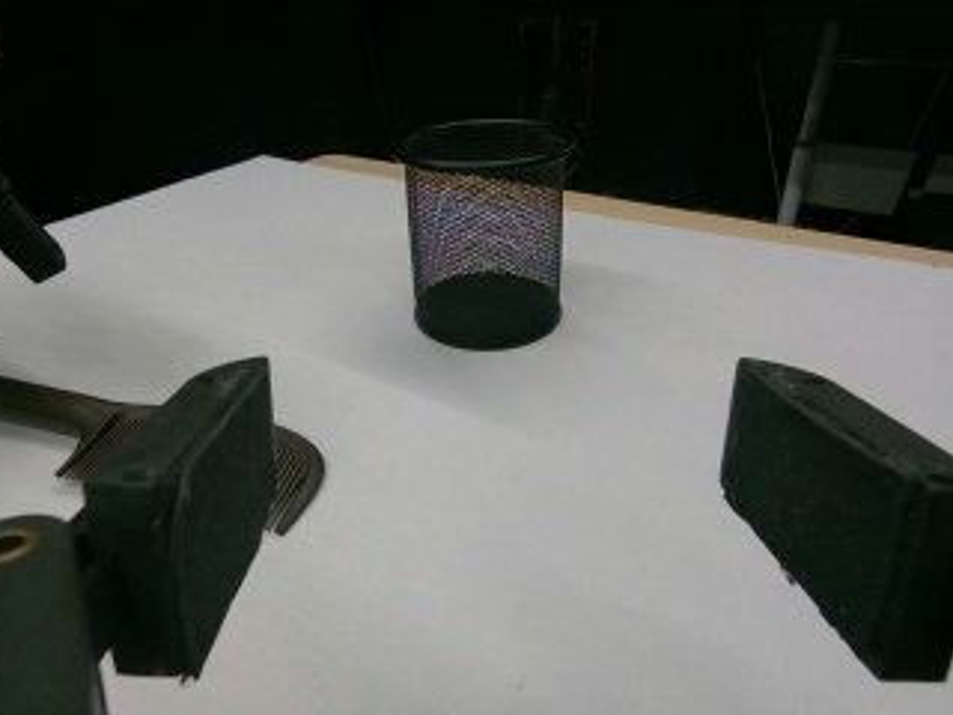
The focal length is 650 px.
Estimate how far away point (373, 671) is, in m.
0.193
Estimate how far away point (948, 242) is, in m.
0.914
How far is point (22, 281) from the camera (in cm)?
44.6
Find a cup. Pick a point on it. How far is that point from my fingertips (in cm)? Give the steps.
Where the fingertips would meet: pixel (493, 394), depth: about 11.2 cm
Cup: pixel (489, 236), depth: about 30.5 cm
Ahead = object depth - fingertip depth = 30.5 - 11.2 = 19.3 cm
Right of the fingertips: about 1.3 cm
Down from the fingertips: about -6.3 cm
Distance = sqrt(ahead^2 + right^2 + down^2) = sqrt(19.3^2 + 1.3^2 + (-6.3)^2) = 20.3 cm
